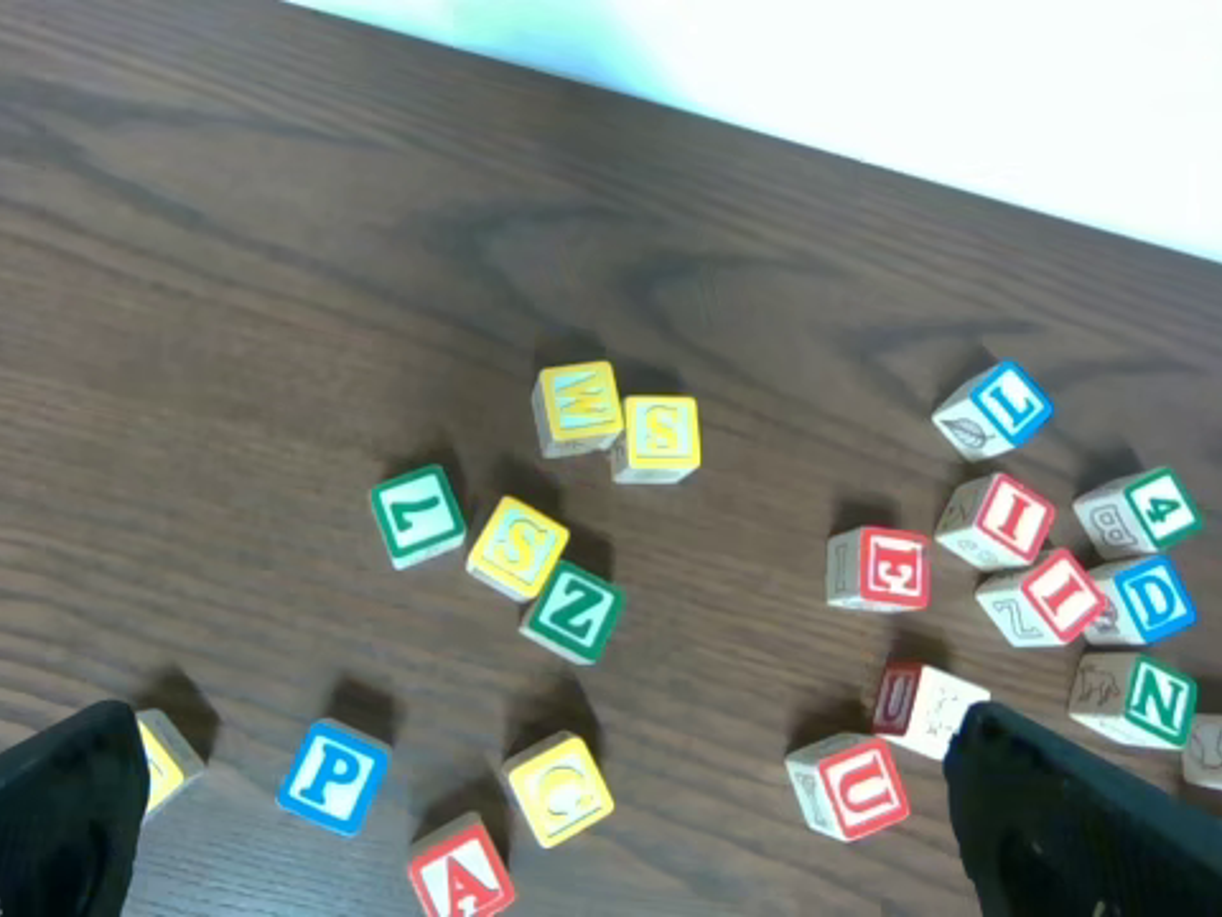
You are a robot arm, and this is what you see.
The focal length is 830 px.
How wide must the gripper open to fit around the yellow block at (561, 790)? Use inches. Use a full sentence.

The breadth of the yellow block at (561, 790) is about 1.2 in.

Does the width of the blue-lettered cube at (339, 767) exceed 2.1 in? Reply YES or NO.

NO.

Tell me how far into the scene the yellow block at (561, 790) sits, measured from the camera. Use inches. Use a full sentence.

The range from the camera to the yellow block at (561, 790) is 11.7 in.

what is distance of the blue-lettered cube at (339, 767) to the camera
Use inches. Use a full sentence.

The distance between the lens and the blue-lettered cube at (339, 767) is 11.4 in.

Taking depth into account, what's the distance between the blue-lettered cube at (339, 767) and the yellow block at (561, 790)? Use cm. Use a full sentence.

Going straight from the blue-lettered cube at (339, 767) to the yellow block at (561, 790) covers 7.9 cm.

